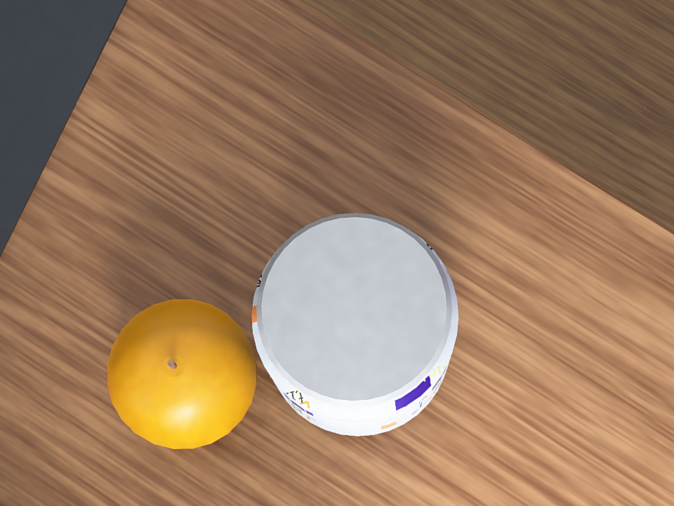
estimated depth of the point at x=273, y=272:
62 cm
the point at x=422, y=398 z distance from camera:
65 cm
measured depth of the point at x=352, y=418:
63 cm
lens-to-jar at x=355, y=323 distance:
62 cm
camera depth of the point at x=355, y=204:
74 cm
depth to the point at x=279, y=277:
62 cm
